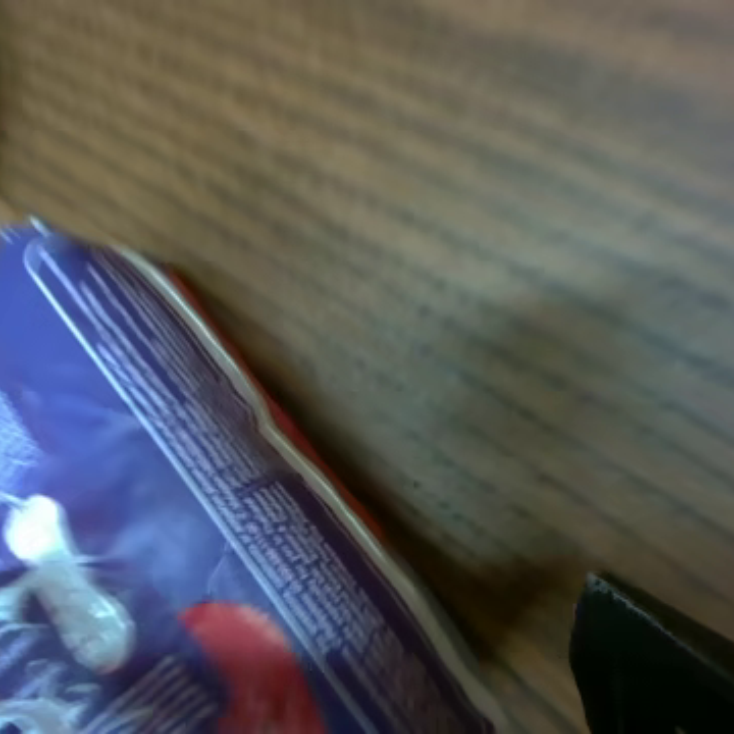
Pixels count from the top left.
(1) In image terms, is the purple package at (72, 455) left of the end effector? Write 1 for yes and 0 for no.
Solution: 1
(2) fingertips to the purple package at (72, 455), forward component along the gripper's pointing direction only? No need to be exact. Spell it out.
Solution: twenty-three millimetres
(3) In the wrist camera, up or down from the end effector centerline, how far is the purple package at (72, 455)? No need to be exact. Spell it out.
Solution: up: eleven millimetres
